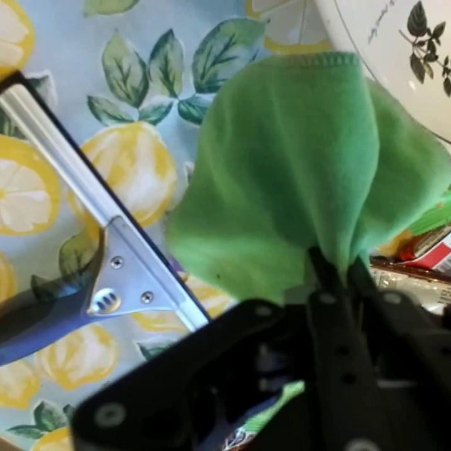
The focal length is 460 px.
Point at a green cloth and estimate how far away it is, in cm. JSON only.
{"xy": [322, 171], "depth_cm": 15.0}
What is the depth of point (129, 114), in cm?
27.7
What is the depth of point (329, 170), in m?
0.15
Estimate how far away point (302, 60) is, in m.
0.15
